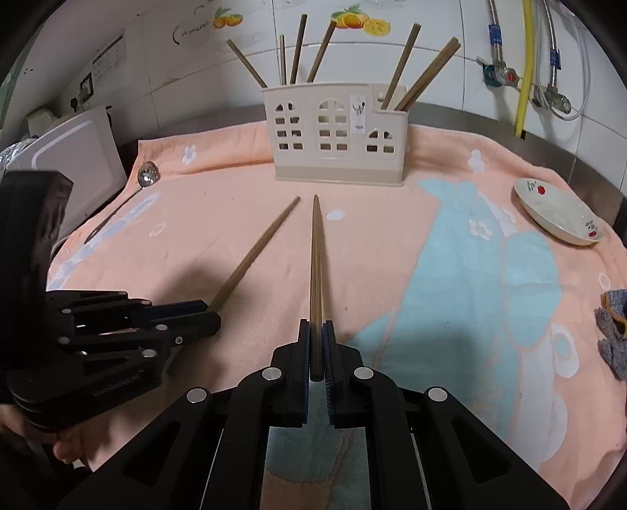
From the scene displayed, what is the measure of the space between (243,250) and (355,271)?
0.11 metres

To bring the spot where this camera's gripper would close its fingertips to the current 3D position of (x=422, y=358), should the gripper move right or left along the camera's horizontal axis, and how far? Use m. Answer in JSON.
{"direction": "right", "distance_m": 0.068}

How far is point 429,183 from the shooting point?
0.32 meters

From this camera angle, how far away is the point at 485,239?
0.705ft

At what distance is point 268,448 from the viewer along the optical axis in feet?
0.33

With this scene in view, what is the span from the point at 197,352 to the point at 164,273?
107 millimetres

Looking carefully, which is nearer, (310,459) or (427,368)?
(310,459)

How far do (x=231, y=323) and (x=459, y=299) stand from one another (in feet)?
0.57

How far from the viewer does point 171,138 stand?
16.20 inches

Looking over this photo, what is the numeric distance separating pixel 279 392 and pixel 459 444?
5.7 centimetres

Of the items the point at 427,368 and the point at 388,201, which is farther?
the point at 388,201

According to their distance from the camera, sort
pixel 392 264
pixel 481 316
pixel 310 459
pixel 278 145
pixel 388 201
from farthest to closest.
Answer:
pixel 278 145 → pixel 388 201 → pixel 392 264 → pixel 481 316 → pixel 310 459

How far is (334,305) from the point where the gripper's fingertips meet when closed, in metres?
0.05

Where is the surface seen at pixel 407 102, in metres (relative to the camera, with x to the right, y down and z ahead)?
(0.114, -0.197, 0.226)

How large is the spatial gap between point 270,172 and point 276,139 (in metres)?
0.07

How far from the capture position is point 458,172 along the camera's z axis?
0.34 meters

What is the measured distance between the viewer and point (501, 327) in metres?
0.14

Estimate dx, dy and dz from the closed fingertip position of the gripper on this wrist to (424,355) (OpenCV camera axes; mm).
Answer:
(70, 20, 6)

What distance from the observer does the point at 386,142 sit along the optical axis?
272 millimetres

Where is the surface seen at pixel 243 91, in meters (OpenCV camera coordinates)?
(-0.134, -0.337, 0.362)

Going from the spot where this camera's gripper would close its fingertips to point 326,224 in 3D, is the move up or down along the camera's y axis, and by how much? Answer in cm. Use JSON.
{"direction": "up", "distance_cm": 8.0}

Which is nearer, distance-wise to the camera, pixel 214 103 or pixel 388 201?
pixel 388 201

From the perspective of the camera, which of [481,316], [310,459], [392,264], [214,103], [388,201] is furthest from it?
[214,103]

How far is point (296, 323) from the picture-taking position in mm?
162

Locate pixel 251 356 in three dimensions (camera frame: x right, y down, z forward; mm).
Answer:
(-40, 58, 145)

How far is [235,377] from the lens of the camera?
13.3 centimetres

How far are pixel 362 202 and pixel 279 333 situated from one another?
0.627 feet
